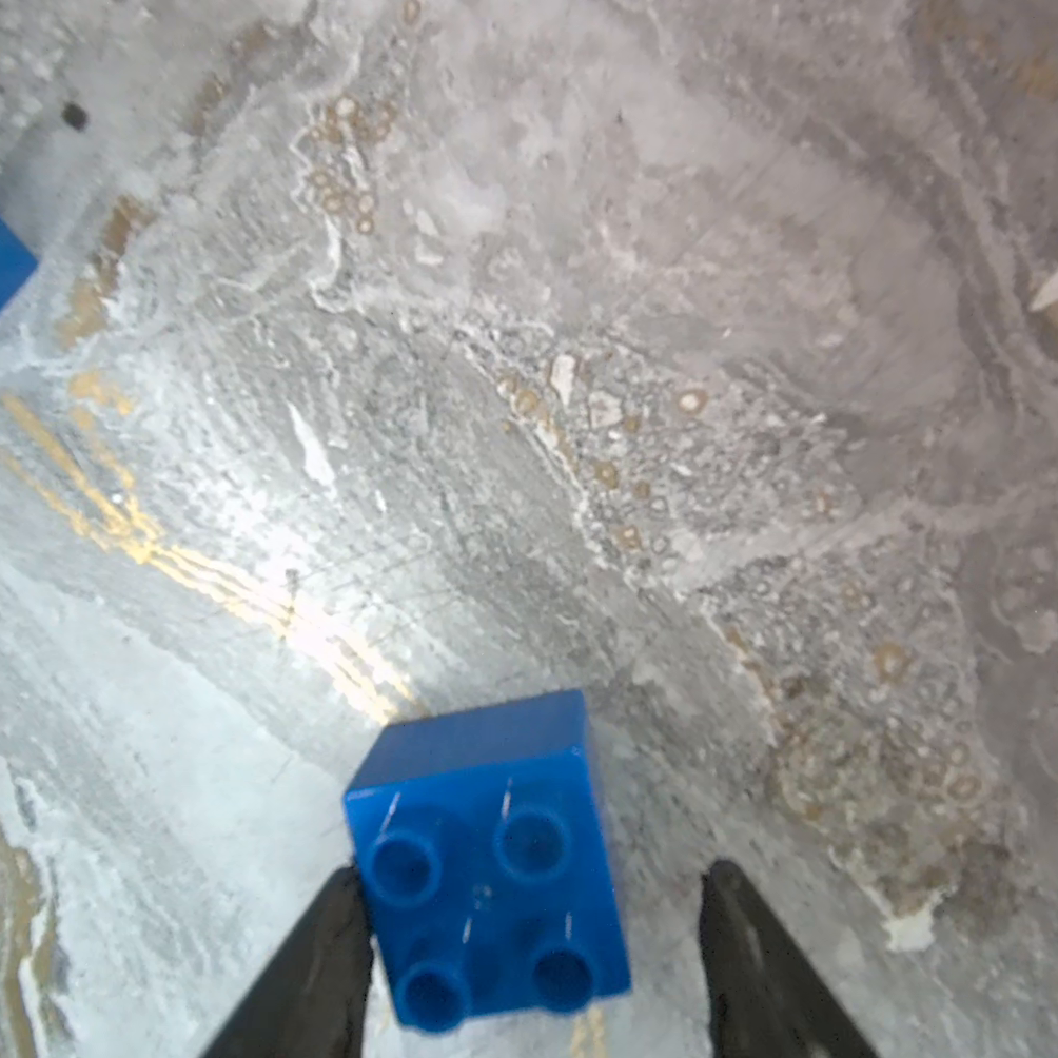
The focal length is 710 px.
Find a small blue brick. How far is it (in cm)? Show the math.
Position in the image: (471, 810)
Edge pixels: (365, 886), (605, 845)
Span in the image = √((605 - 365)² + (886 - 845)²) = 243 px
Actual span ≈ 2.9 cm
Distance from the camera = focal length × actual span / span in the image = 710 × 2.9 / 243 = 8.5 cm
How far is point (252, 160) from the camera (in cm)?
10.2
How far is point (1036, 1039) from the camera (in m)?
0.109
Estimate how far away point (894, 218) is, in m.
0.097
